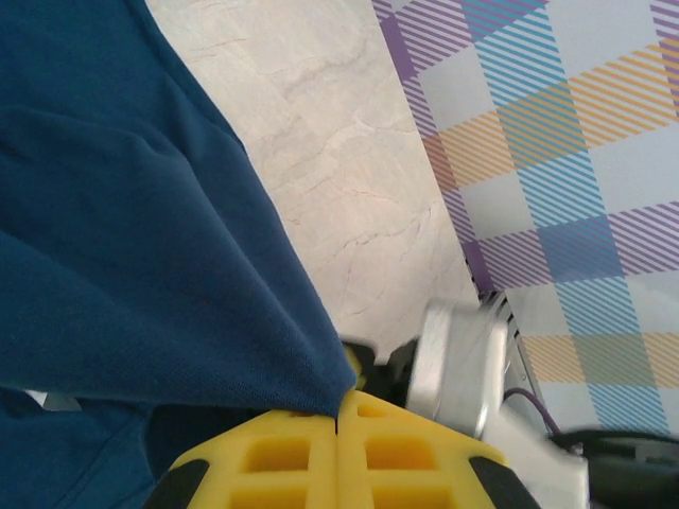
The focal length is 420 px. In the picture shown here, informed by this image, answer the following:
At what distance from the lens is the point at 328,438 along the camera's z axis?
0.226 feet

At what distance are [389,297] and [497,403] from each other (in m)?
0.330

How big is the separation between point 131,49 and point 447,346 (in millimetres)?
294

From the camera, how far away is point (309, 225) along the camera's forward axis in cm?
38.5

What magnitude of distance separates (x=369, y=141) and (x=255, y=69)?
0.506ft

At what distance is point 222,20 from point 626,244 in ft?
1.732

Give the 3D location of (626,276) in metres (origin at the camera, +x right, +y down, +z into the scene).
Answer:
(0.381, 0.026, 0.536)

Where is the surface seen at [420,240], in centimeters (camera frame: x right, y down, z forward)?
(10.6, -1.9, 50.9)

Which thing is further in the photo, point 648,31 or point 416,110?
point 416,110

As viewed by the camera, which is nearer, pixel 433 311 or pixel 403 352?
pixel 433 311

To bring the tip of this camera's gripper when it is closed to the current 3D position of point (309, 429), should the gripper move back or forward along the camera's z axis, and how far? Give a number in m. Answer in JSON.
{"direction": "back", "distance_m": 0.021}

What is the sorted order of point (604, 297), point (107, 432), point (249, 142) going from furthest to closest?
1. point (604, 297)
2. point (249, 142)
3. point (107, 432)

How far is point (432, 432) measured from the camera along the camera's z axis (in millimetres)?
70

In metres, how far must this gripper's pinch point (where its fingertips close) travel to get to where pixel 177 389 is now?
0.038

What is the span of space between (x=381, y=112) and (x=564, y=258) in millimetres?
326

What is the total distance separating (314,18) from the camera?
434 mm

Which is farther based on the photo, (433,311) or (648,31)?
(648,31)

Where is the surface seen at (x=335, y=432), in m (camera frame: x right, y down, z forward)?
(0.000, 0.030, 0.071)

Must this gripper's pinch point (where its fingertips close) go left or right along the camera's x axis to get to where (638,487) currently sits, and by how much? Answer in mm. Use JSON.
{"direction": "right", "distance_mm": 110}

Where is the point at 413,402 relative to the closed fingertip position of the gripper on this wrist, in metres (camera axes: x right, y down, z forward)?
(0.023, 0.009, 0.031)

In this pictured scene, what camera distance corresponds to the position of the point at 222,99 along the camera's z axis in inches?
13.35

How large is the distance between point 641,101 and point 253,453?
0.561m

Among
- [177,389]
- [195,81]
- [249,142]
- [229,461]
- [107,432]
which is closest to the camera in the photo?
[229,461]

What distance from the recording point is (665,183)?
47.1 cm

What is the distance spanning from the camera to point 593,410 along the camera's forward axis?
0.643m

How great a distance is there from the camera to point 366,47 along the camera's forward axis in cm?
49.2

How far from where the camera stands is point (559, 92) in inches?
19.56
